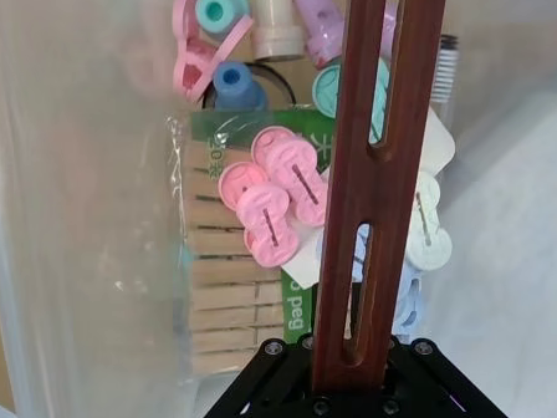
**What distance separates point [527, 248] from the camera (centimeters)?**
about 34.3 cm

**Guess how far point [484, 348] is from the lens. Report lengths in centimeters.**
about 35.9 cm

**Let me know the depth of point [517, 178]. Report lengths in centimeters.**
about 33.0 cm

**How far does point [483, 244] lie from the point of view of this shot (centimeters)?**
about 34.4 cm

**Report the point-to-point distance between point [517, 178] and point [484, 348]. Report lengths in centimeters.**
about 13.2 cm

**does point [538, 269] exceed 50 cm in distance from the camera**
no

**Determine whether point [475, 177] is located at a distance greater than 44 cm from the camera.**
no

